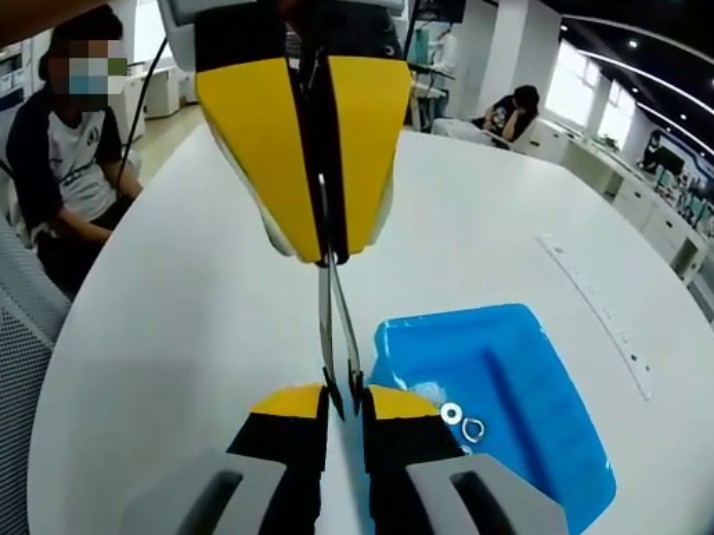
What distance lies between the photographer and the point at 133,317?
0.186 m

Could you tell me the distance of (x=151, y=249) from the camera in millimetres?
246

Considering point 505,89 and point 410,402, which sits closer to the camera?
point 410,402

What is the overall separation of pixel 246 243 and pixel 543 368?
28.0cm

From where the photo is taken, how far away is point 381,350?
156 millimetres

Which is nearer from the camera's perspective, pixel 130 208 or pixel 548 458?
pixel 548 458

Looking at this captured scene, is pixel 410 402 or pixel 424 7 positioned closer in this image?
pixel 410 402

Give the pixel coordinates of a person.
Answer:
(78,125)

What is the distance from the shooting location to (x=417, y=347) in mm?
183

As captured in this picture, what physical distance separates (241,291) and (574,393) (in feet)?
0.860

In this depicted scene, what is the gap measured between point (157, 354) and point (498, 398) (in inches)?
9.98

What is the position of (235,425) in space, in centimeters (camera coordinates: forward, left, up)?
(15.1, 7.4, -9.8)

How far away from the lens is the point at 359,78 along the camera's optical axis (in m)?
0.056

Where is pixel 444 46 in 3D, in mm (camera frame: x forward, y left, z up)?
(1633, -663, 1621)

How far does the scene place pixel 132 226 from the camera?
0.267 meters

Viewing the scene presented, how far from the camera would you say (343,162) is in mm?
60

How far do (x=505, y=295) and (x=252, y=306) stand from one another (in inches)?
9.62

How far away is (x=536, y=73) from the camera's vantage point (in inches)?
114.64
